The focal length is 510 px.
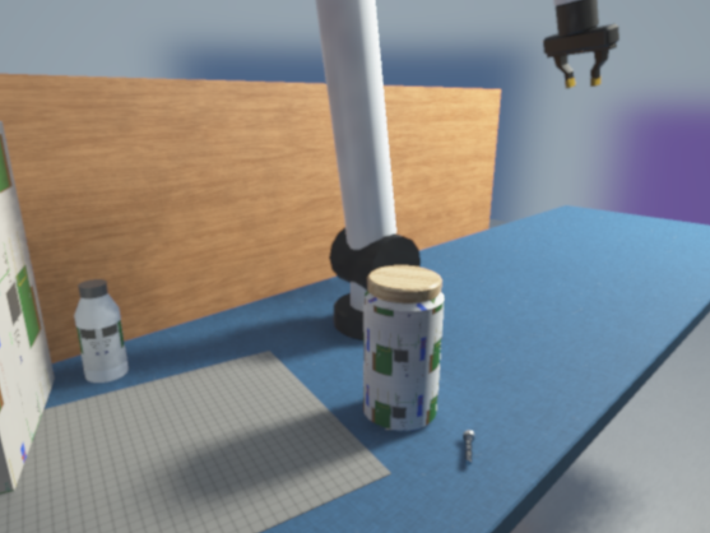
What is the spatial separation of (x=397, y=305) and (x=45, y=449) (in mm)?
360

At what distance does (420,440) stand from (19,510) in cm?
34.7

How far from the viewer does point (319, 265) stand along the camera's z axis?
131.1 cm

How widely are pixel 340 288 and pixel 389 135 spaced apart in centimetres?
63.9

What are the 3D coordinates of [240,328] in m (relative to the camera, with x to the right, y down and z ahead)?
(-0.168, 0.091, 0.742)

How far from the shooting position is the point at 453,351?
2.222 feet

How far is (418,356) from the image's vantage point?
18.93 inches

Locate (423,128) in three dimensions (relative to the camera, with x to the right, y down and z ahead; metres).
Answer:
(0.201, -0.403, 1.485)

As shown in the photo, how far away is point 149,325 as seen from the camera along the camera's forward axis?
1017mm

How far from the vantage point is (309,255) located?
1279 millimetres

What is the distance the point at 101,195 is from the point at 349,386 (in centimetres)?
60.1

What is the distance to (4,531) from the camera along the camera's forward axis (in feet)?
1.274

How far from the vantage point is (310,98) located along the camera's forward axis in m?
1.174

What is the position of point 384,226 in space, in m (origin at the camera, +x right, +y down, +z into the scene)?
(0.039, -0.053, 0.675)

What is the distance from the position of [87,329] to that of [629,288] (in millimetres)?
859

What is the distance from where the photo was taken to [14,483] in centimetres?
43.0

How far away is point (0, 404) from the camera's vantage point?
419 mm
